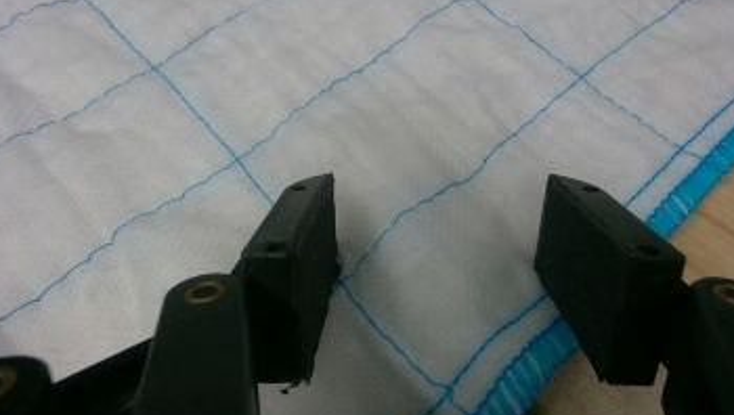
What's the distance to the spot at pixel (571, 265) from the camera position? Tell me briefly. Approximately 7.9 cm.
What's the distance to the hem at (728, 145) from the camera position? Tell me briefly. Approximately 11.9 cm.
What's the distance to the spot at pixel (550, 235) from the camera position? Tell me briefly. Approximately 8.7 cm.
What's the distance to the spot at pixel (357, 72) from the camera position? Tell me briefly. Approximately 13.8 cm.
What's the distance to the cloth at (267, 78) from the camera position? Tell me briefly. Approximately 13.9 cm.
